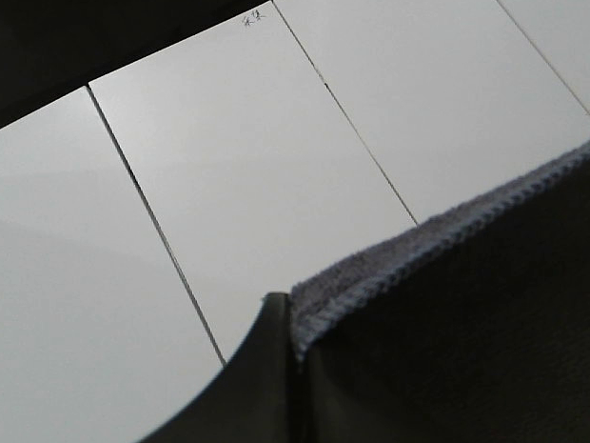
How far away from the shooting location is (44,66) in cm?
211.0

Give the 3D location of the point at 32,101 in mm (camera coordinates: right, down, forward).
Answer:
(-1205, -552, 2150)

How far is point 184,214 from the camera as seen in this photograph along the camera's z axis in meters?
0.761

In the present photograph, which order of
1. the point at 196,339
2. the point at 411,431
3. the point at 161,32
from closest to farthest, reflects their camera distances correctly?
the point at 411,431, the point at 196,339, the point at 161,32

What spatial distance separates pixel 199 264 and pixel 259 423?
2.258ft

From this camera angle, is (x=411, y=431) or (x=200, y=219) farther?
(x=200, y=219)

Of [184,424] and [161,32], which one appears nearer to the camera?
[184,424]

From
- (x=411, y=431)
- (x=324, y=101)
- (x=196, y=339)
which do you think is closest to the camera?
(x=411, y=431)

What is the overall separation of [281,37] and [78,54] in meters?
1.713

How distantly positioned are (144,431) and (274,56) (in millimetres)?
644

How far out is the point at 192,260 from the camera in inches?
29.11

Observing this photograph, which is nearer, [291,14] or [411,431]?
[411,431]

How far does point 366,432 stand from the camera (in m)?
0.064

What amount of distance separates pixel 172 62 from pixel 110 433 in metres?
0.610

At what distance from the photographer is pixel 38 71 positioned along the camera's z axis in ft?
6.920

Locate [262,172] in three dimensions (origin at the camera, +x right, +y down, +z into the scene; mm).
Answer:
(-55, -82, 784)

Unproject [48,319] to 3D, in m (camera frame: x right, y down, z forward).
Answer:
(-0.369, 0.146, 0.712)

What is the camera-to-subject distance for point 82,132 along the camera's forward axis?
0.802 metres

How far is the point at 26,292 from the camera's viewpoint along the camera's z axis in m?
0.724

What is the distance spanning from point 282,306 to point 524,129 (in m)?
0.835

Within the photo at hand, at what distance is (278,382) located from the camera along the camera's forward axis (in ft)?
0.258

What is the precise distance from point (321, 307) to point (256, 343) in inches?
0.78

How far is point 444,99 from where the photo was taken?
831 mm
